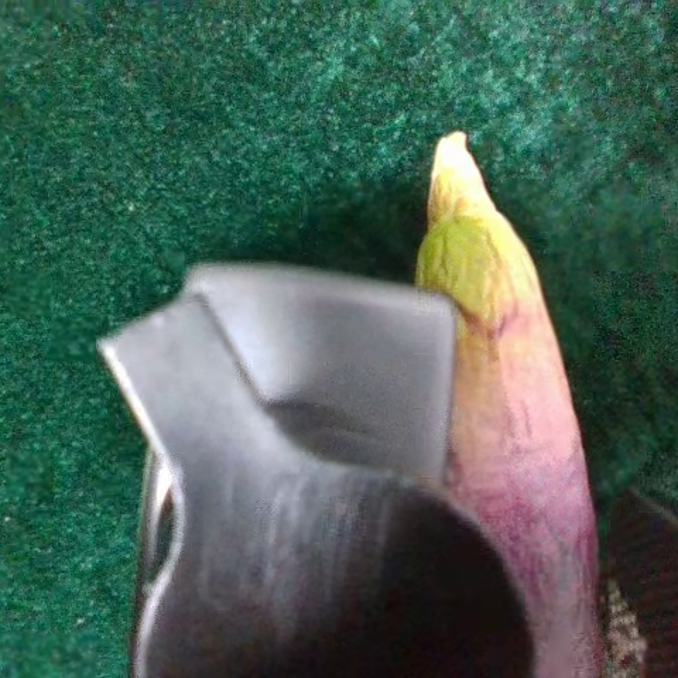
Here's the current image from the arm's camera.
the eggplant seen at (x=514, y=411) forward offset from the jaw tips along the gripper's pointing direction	31 mm.
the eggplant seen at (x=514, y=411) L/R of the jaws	Right.
